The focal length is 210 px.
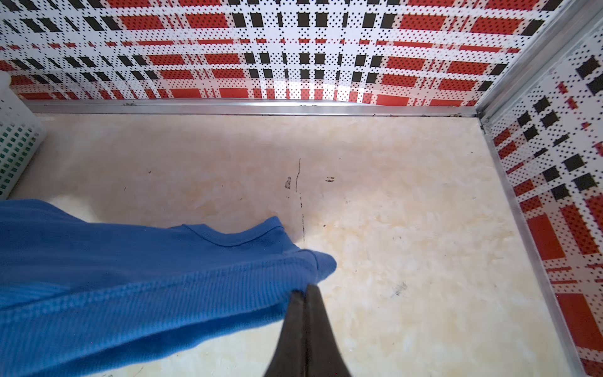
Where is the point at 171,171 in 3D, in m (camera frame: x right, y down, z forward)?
(-0.248, -0.022, 0.396)

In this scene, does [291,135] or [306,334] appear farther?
[291,135]

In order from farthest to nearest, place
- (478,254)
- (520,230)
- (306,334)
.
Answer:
(520,230)
(478,254)
(306,334)

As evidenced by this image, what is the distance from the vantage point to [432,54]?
388mm

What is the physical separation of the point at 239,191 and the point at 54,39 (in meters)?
0.437

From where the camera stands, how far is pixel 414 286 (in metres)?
0.307

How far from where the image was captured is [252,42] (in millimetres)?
395

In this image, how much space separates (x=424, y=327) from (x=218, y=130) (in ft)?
1.530

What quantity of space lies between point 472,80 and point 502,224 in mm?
264

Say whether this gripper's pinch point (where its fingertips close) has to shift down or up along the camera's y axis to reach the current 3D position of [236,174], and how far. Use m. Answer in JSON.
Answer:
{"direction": "up", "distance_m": 0.067}

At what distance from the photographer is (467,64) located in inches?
15.52

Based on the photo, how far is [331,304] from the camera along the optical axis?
30.0cm

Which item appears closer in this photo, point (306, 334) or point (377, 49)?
point (306, 334)

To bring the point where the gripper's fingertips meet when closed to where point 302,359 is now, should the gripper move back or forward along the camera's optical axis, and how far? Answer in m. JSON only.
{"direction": "back", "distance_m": 0.035}

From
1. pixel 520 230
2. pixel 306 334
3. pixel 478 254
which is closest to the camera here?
pixel 306 334

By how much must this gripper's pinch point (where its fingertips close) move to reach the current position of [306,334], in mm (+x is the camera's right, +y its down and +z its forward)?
(2, -6, -27)

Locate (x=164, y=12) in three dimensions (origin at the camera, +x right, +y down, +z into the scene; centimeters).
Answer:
(-23.3, -26.7, 35.2)

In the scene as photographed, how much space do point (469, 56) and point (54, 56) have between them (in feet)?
2.616

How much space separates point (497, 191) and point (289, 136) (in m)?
0.381

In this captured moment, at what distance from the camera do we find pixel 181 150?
41.4cm

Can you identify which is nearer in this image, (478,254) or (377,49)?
(478,254)

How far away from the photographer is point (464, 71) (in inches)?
15.93

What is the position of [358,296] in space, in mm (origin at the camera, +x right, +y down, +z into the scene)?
(78, 151, 304)

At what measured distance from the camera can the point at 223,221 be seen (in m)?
0.353

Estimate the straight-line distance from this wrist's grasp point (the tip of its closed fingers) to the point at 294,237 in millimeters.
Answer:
248

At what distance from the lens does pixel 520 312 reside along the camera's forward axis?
0.290 meters

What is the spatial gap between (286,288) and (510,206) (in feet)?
1.431
